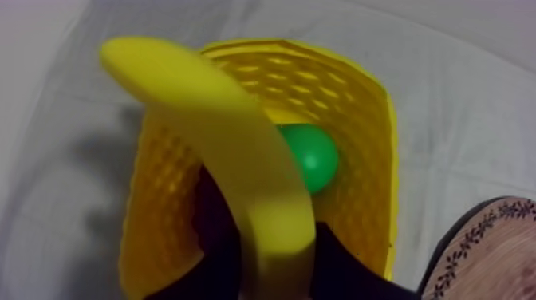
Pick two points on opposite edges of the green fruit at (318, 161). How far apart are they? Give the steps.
Physical span ≈ 6.1 cm
Edges: (301, 124), (329, 183)
Apparent span = √((329 − 301)² + (183 − 124)²) = 65 px
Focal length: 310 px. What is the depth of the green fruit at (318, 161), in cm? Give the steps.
Depth = focal length × physical span ÷ apparent span = 310 × 6.1 ÷ 65 = 29.1 cm
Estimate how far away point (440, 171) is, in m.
0.333
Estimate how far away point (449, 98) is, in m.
0.361
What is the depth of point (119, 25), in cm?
37.8
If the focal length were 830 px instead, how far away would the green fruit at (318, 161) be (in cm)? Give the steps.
Depth = focal length × physical span ÷ apparent span = 830 × 6.1 ÷ 65 = 77.9 cm
